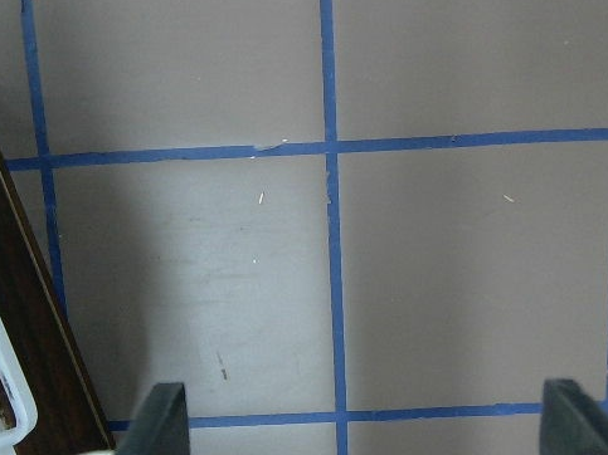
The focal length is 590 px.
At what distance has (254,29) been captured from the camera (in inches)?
18.70

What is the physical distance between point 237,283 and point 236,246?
32 millimetres

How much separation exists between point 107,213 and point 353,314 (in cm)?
22.4

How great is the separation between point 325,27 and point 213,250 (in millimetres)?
204

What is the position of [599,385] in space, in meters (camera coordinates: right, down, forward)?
(0.260, 0.139, 0.504)

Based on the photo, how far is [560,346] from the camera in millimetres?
500

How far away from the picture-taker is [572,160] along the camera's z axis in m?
0.477

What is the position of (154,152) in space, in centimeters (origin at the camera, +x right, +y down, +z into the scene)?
(-12.3, -6.1, 49.2)

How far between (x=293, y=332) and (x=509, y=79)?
274mm

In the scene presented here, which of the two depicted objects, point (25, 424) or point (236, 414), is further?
point (236, 414)

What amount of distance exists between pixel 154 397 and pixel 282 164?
14.23 inches

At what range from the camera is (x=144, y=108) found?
19.19 inches

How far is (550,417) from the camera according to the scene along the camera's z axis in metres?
0.136

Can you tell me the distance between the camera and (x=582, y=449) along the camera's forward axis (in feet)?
0.390

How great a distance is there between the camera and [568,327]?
0.498 metres

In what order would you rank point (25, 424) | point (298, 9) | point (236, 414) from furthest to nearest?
point (236, 414) > point (298, 9) > point (25, 424)

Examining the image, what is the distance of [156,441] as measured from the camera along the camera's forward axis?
0.118m

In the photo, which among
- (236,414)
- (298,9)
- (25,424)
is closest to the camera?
(25,424)

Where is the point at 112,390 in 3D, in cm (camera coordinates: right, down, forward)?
(-16.9, 14.4, 52.0)

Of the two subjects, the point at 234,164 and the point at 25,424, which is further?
the point at 234,164

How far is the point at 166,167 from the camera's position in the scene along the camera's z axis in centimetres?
49.3

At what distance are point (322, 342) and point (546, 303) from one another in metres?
0.195
